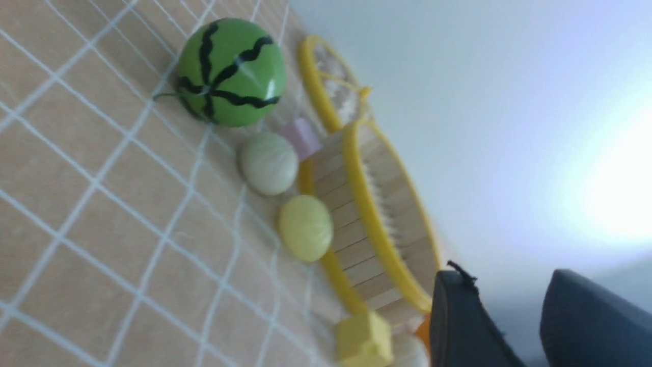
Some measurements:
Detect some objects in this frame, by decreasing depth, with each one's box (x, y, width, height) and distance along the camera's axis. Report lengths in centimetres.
yellow rimmed basket: [297, 35, 76, 99]; 62.2 cm
pink block: [279, 118, 42, 43]; 41.5 cm
yellow rimmed basket: [298, 120, 143, 205]; 41.0 cm
yellow block: [337, 311, 57, 56]; 37.8 cm
yellow ball: [278, 195, 56, 67]; 37.4 cm
green striped watermelon: [176, 18, 110, 109]; 30.3 cm

